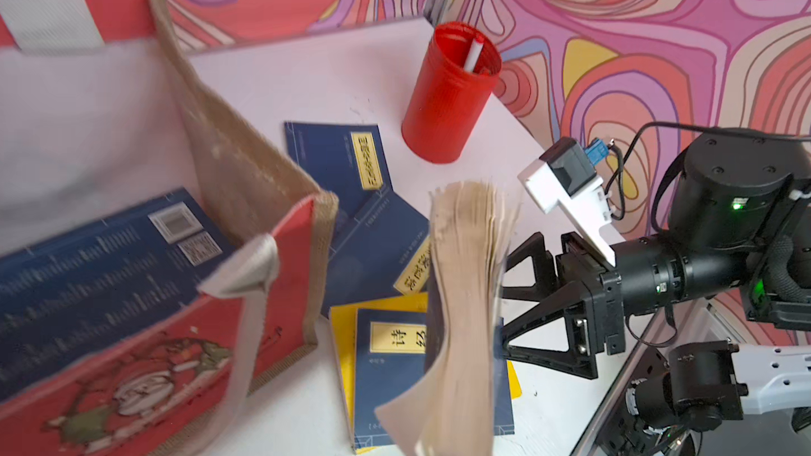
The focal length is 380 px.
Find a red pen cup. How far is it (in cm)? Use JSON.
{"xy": [450, 92], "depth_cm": 51.0}
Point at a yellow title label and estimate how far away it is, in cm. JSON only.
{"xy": [369, 167], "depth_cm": 54.0}
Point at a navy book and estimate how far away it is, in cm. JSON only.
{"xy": [46, 305], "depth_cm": 27.1}
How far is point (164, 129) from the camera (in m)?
0.30
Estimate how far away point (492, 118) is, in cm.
71.7
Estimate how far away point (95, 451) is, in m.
0.24
